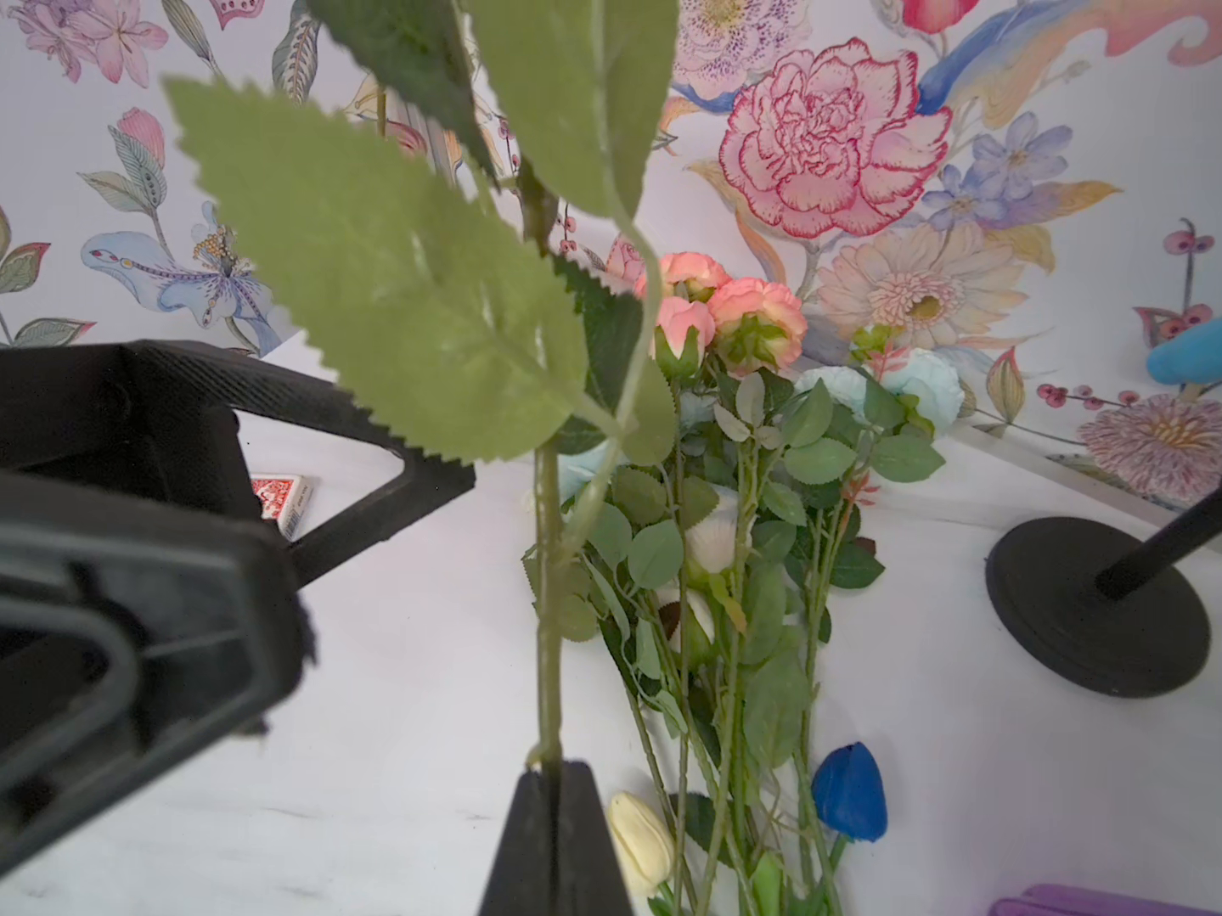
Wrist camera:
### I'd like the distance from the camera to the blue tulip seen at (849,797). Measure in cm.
Approximately 29.0 centimetres

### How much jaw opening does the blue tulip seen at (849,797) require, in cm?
Approximately 3.3 centimetres

